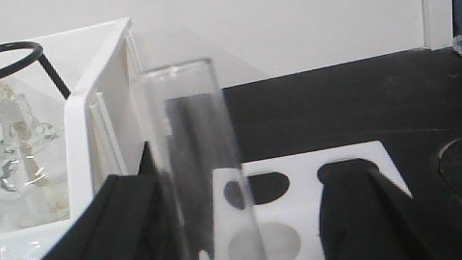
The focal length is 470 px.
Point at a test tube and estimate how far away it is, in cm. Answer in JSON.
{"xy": [204, 185], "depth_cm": 9.9}
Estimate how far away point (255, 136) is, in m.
0.418
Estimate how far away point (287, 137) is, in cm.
40.6
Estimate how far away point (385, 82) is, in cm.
46.5
